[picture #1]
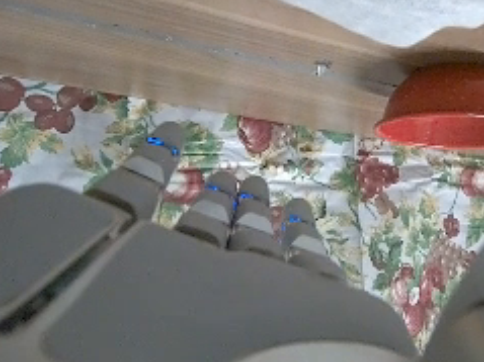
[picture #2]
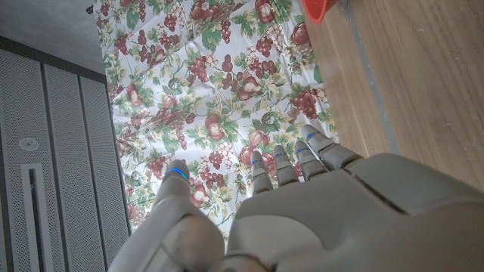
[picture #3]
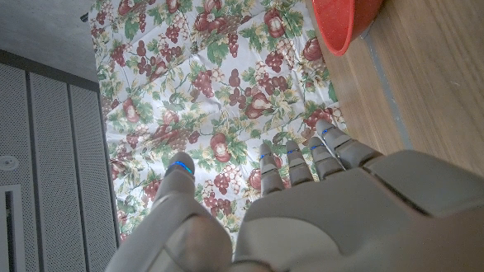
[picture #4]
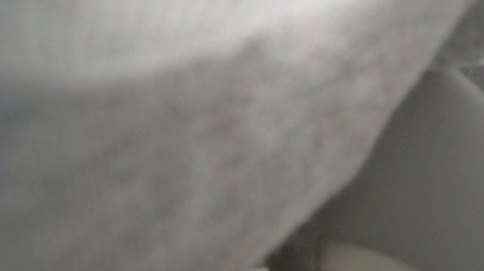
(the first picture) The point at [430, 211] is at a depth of 768 millimeters.
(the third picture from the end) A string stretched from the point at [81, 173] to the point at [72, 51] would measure 791 millimeters.
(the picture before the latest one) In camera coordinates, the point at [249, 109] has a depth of 605 millimeters.
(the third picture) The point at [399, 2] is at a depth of 186 millimeters.
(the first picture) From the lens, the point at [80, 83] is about 626 millimeters away.
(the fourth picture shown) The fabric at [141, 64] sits 58 millimeters from the camera.
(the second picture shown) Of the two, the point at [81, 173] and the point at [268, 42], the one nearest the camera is the point at [268, 42].
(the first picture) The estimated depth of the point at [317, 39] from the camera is 370 millimeters.
